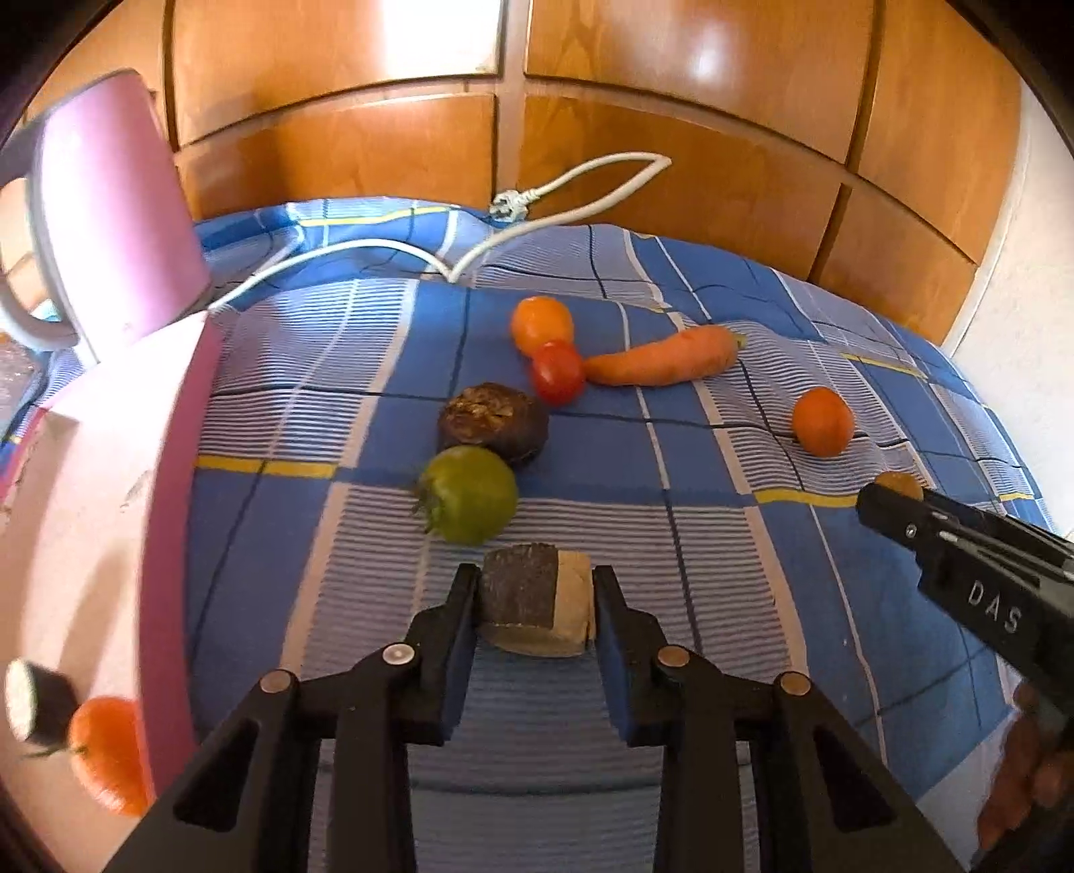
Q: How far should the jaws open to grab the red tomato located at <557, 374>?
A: about 2.4 cm
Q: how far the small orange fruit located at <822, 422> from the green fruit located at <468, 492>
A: about 18.1 cm
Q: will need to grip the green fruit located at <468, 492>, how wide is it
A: about 3.2 cm
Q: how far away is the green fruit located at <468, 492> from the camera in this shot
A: about 12.5 cm
